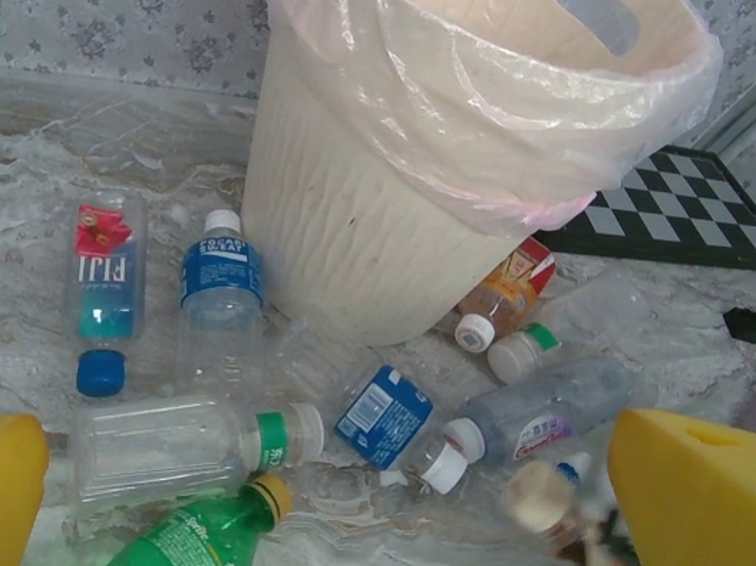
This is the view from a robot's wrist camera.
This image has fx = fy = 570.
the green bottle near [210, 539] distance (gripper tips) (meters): 0.26
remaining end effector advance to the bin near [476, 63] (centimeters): 19
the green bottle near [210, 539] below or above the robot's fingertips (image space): below
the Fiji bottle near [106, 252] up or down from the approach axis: down
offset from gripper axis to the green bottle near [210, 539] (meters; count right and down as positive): [-0.06, 0.22]
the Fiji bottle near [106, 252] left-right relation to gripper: left
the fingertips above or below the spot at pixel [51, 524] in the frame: above
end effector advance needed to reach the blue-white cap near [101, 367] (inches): 9
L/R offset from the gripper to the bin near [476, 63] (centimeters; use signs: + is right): 7
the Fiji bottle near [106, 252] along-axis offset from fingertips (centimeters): 30
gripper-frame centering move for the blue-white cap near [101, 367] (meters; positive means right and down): [-0.15, 0.17]
